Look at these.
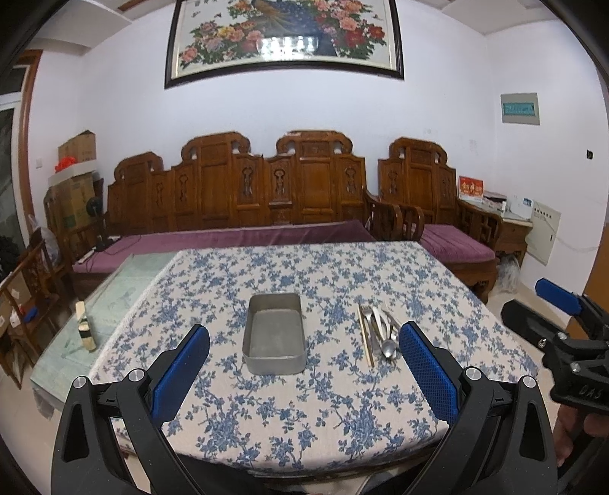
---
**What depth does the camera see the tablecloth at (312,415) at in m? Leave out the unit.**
0.334

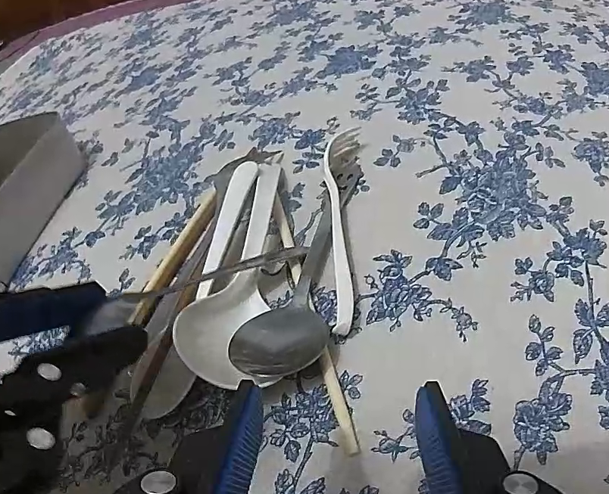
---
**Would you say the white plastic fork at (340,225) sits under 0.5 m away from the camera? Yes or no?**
Yes.

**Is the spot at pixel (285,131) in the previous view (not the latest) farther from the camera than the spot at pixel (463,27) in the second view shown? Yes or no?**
Yes.

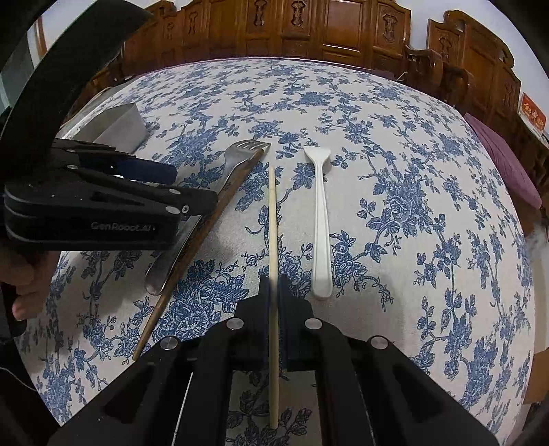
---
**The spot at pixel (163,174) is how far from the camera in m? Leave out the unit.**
0.163

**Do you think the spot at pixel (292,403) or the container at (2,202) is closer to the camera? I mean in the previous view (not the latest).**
spot at pixel (292,403)

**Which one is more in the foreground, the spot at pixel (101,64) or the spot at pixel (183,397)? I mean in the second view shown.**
spot at pixel (183,397)

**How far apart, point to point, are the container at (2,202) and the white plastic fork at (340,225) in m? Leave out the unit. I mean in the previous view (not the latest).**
0.242

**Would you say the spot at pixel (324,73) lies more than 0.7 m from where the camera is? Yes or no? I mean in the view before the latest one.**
No.

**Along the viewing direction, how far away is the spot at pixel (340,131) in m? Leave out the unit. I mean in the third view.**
0.220

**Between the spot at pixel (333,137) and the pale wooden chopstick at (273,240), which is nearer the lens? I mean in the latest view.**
pale wooden chopstick at (273,240)

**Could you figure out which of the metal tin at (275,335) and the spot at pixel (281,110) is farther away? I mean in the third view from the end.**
spot at pixel (281,110)

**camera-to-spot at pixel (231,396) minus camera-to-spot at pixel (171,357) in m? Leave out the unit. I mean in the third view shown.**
0.034

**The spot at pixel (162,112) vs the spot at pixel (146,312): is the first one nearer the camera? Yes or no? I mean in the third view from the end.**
No.

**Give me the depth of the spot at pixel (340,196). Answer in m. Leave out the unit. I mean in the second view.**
0.276

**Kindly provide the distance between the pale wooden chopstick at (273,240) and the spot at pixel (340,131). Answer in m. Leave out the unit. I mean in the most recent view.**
0.165

